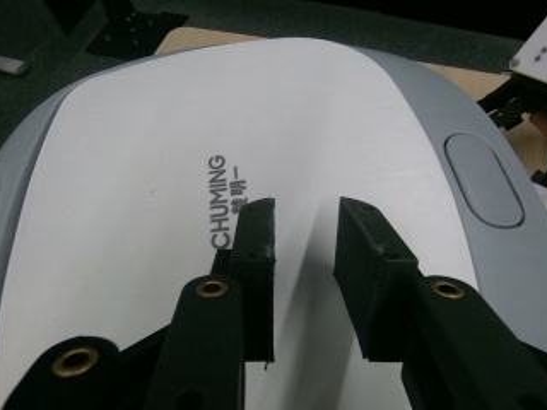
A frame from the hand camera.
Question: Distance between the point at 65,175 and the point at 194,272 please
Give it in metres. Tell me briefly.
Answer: My estimate is 0.076 m.

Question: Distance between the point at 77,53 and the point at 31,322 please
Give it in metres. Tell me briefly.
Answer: My estimate is 1.799 m.

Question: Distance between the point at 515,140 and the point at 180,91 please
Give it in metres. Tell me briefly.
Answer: My estimate is 0.429 m.

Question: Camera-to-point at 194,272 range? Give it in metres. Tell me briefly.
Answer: Maybe 0.105 m.

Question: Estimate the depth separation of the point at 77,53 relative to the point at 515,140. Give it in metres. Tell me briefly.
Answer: The point at 77,53 is farther by 1.150 m.

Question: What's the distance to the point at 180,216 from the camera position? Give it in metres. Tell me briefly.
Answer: It's roughly 0.119 m from the lens.

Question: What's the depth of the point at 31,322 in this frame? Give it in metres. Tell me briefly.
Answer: Estimated at 0.115 m.

